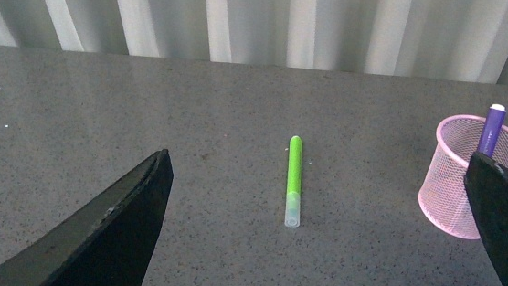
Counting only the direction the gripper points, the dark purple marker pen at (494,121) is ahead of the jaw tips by 8.9in.
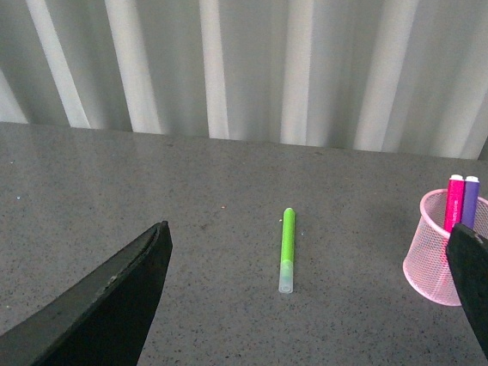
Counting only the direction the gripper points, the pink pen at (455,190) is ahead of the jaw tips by 8.2in.
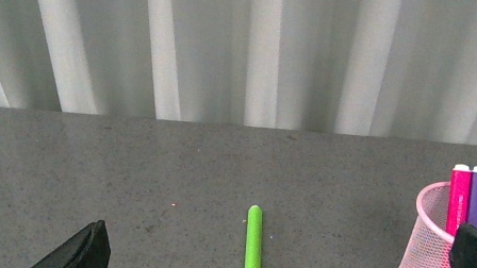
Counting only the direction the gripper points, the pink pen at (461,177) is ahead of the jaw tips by 8.3in.
